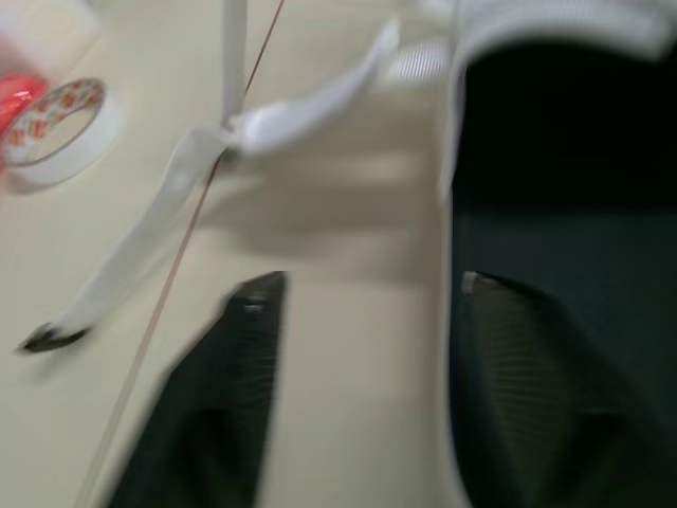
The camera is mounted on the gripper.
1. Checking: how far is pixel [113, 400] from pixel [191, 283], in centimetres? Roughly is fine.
Around 6 centimetres.
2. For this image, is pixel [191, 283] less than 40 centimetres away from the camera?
Yes
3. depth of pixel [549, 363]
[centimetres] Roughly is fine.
About 6 centimetres.
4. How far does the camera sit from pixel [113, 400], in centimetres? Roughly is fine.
Roughly 16 centimetres.
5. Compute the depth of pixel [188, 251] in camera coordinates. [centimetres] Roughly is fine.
About 19 centimetres.
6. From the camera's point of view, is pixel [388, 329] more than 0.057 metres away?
Yes
